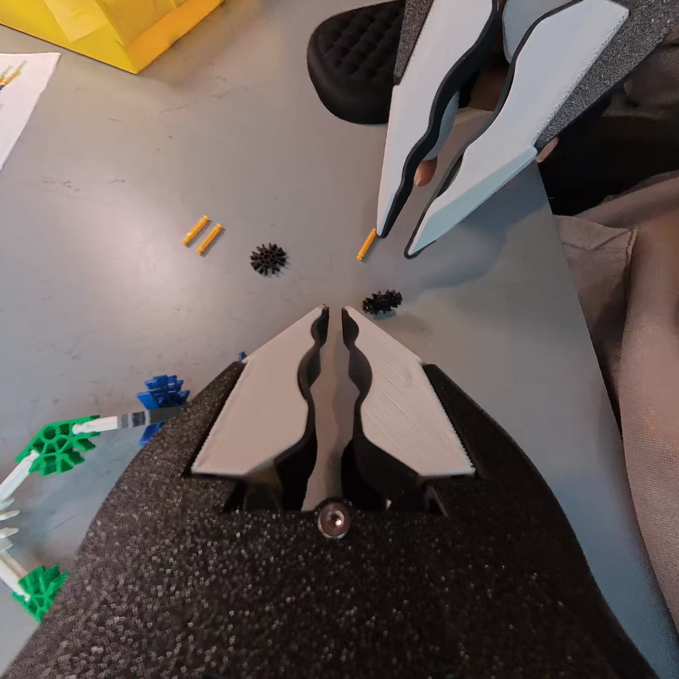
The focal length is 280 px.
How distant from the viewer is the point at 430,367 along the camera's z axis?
0.315 ft

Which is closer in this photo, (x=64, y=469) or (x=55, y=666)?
(x=55, y=666)

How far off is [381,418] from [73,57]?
0.43 metres

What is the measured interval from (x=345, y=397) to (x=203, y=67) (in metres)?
0.33

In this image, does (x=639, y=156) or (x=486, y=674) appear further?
(x=639, y=156)

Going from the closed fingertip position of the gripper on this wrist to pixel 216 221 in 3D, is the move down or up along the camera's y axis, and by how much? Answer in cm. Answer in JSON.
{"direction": "up", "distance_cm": 6.9}

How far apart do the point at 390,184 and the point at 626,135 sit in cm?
34.6

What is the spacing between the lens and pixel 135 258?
0.19 meters

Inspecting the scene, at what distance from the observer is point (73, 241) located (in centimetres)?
19.8

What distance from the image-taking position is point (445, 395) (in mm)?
85

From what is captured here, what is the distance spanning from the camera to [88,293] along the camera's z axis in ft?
0.60

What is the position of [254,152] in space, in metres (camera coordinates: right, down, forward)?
(-0.066, -0.146, 0.223)

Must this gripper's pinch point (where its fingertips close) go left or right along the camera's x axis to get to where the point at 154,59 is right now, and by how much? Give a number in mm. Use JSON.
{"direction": "left", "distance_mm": 171}

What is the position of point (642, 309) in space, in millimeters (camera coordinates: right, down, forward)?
(164, -16, 155)

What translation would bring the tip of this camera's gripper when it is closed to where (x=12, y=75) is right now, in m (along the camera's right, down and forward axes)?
(-0.301, -0.228, 0.109)

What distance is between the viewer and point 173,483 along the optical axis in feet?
0.20

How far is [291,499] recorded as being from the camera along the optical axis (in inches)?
5.44

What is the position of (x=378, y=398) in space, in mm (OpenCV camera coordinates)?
(12, 17, 84)

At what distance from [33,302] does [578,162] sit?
481 mm

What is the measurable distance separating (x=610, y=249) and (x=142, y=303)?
0.31m

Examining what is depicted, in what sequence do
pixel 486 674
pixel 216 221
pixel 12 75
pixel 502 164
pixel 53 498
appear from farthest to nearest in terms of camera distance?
pixel 12 75
pixel 216 221
pixel 53 498
pixel 502 164
pixel 486 674

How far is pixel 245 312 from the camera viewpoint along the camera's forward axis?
6.97 inches

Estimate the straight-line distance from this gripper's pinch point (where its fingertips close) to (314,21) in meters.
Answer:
0.33

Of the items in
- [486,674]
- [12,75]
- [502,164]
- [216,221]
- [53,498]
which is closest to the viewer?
[486,674]

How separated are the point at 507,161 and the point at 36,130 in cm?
35.6

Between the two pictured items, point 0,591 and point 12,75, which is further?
point 12,75

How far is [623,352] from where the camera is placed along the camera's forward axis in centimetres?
14.9
